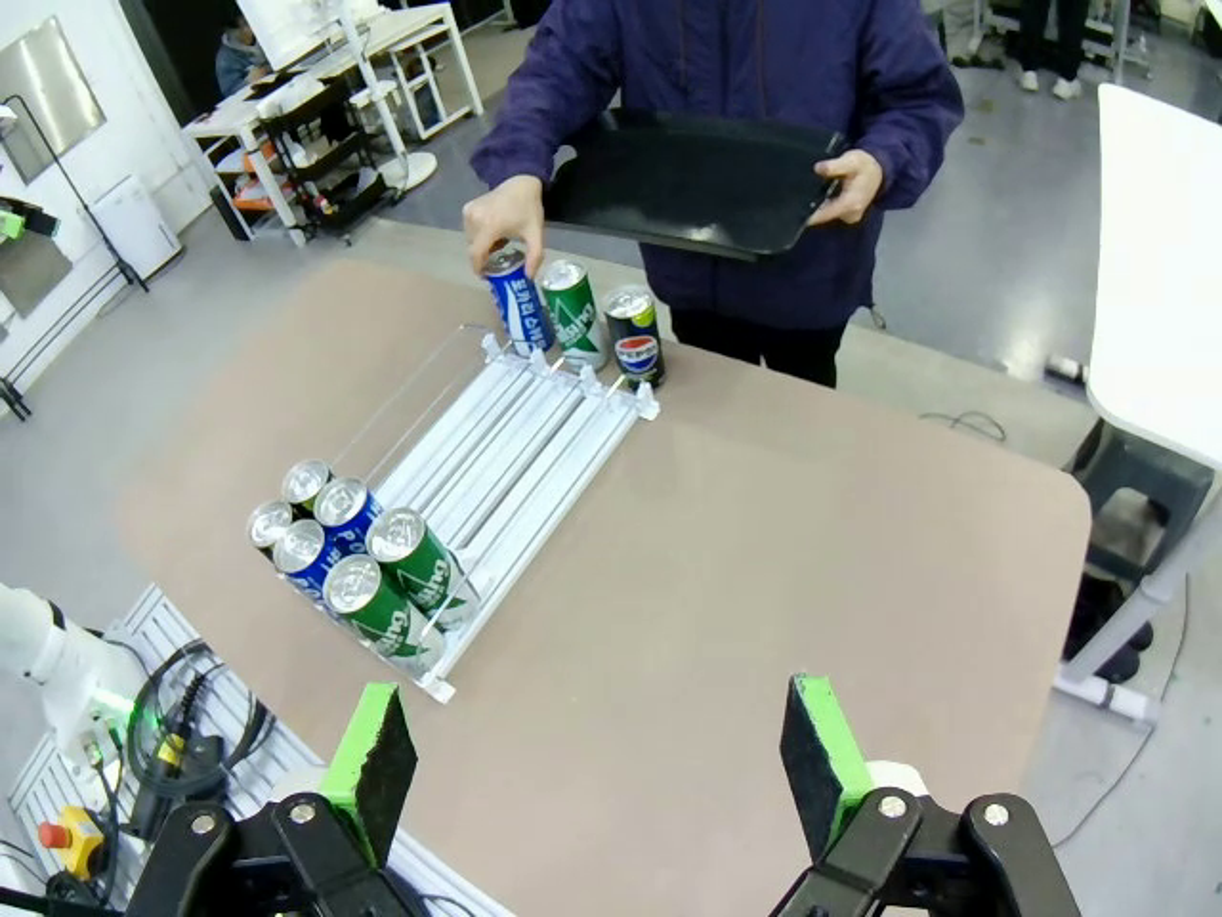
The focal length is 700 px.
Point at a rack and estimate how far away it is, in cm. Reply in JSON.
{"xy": [510, 434], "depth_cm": 76.5}
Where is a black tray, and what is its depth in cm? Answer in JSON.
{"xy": [715, 186], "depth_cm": 69.4}
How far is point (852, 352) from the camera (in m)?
1.934
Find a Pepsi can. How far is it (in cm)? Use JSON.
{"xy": [631, 306], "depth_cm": 69.2}
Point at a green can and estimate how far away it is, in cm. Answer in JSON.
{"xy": [566, 281], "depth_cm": 70.9}
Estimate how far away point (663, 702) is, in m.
0.560
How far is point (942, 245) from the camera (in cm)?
216.4
